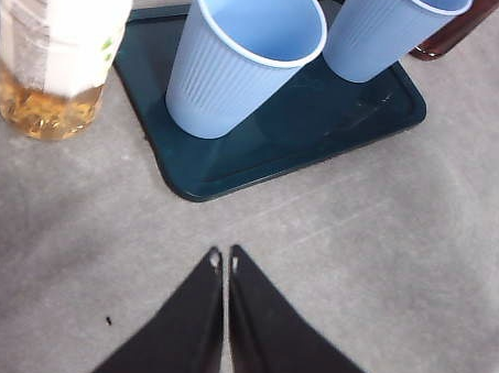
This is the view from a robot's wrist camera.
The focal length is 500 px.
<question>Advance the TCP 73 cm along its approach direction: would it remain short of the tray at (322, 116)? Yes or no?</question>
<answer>No.</answer>
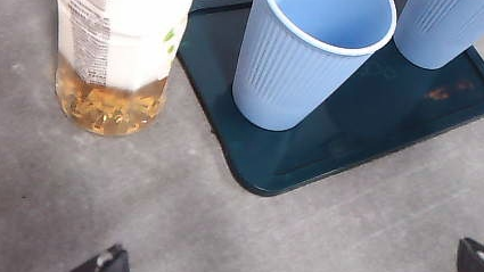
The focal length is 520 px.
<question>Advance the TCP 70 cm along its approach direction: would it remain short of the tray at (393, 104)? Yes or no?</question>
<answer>No.</answer>
